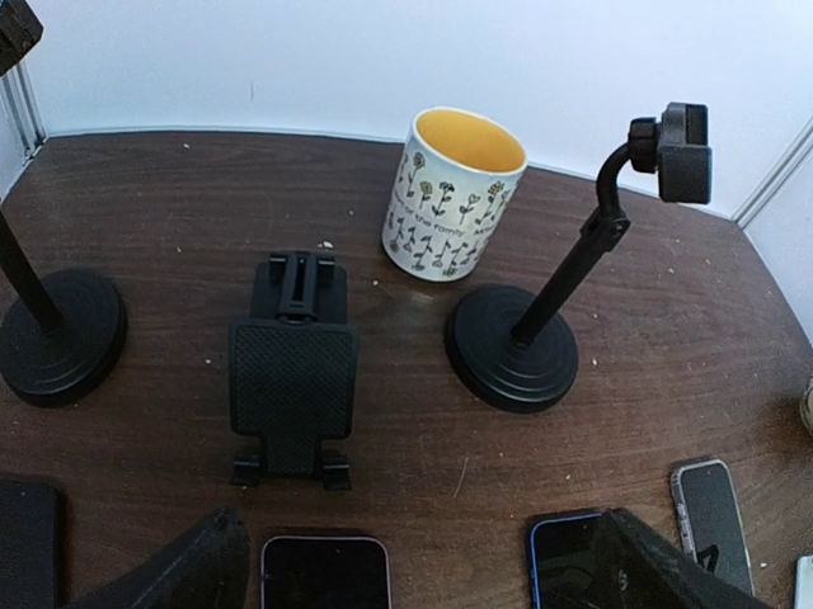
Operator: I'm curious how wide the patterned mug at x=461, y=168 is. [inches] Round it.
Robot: Approximately 3 inches.
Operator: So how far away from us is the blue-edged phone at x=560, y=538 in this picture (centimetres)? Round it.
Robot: 25 centimetres from the camera.
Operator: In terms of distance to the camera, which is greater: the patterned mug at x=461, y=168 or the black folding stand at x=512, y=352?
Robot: It would be the black folding stand.
